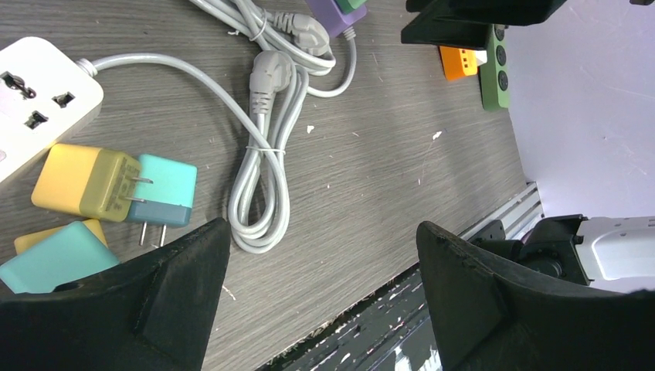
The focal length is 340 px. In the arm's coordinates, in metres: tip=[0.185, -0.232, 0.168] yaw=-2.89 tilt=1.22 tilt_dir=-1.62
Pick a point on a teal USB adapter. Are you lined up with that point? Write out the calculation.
Teal USB adapter: pixel (162, 205)
Spot straight below the gripper: (201, 244)
Gap right in the picture ≈ -0.038 m
Gap up in the picture ≈ 0.023 m
Picture right, in the arm's axes = (cos(yaw), sin(yaw)) = (cos(-2.89), sin(-2.89)) = (-0.969, -0.249)
Picture up, in the arm's axes = (-sin(yaw), cos(yaw)) = (0.249, -0.969)
Move = gap right × picture right + gap up × picture up = -0.038 × (-0.969, -0.249) + 0.023 × (0.249, -0.969) = (0.043, -0.013) m
New position = tip + move = (0.185, -0.232) + (0.043, -0.013) = (0.228, -0.245) m
Length of the move = √(0.043² + (-0.013)²) = 0.045 m
Lined up (within 0.02 m)? 0.045 ≥ 0.02, so no
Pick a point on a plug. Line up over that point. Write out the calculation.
Plug: pixel (87, 181)
Spot straight below the gripper: (201, 244)
Gap right in the picture ≈ -0.082 m
Gap up in the picture ≈ 0.029 m
Picture right, in the arm's axes = (cos(yaw), sin(yaw)) = (cos(-2.89), sin(-2.89)) = (-0.969, -0.249)
Picture up, in the arm's axes = (-sin(yaw), cos(yaw)) = (0.249, -0.969)
Move = gap right × picture right + gap up × picture up = -0.082 × (-0.969, -0.249) + 0.029 × (0.249, -0.969) = (0.087, -0.008) m
New position = tip + move = (0.185, -0.232) + (0.087, -0.008) = (0.272, -0.240) m
Length of the move = √(0.087² + (-0.008)²) = 0.087 m
Lined up before moving (within 0.02 m)? 0.087 ≥ 0.02, so no
